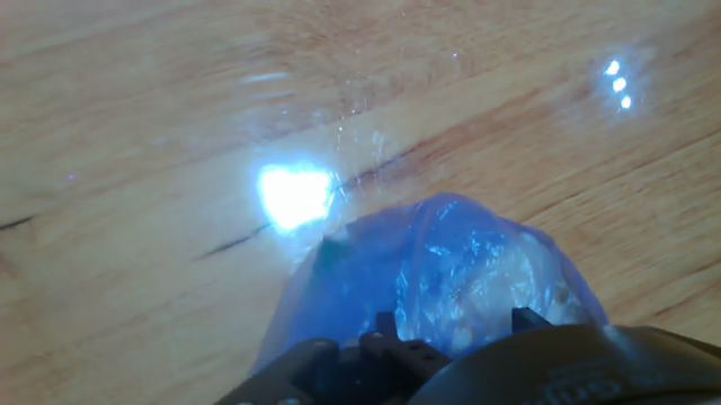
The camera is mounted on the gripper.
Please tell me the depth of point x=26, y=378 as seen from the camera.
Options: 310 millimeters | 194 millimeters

310 millimeters

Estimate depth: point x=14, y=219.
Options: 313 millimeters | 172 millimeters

313 millimeters

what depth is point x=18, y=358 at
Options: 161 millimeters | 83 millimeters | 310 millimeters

310 millimeters

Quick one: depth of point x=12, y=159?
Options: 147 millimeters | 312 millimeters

312 millimeters

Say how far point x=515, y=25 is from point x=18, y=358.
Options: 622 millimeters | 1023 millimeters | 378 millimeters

378 millimeters

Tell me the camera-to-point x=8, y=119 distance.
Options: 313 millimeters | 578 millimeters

313 millimeters

